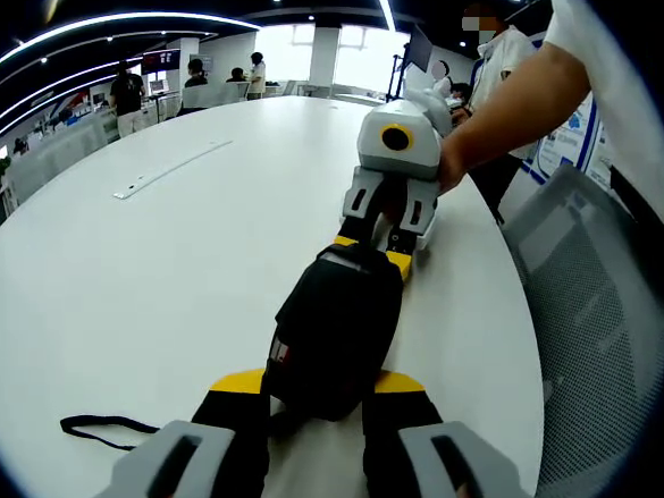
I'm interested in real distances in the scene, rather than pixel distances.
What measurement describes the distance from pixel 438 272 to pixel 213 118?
2.953 feet

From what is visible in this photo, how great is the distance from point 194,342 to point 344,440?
4.61 inches

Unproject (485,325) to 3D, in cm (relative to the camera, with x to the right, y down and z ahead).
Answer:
(14.5, 6.9, 18.3)

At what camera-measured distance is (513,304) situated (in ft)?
0.686

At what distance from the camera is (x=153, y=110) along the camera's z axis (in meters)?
2.138

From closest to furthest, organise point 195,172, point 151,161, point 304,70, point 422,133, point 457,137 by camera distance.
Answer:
1. point 422,133
2. point 457,137
3. point 195,172
4. point 151,161
5. point 304,70

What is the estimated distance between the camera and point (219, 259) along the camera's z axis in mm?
200

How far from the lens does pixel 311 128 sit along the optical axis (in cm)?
63.9

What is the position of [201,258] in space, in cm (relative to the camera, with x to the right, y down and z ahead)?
(-12.0, 0.7, 19.7)

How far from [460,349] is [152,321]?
0.244 m

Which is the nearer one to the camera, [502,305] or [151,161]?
[502,305]

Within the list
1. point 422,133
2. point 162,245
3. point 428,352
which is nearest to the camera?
point 428,352

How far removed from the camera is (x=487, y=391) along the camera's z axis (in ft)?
0.432

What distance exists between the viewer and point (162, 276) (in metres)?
0.173

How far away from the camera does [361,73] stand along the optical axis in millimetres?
4067

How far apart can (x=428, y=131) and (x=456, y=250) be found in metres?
0.154

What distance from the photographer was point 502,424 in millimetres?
108

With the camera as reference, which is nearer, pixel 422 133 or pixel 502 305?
pixel 422 133

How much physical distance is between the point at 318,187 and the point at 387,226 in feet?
0.383

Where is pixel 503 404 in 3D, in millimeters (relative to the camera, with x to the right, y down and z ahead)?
(138, 120, 122)

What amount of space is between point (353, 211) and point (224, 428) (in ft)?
0.656

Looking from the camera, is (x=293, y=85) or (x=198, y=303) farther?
(x=293, y=85)

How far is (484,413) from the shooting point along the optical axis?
0.118 meters
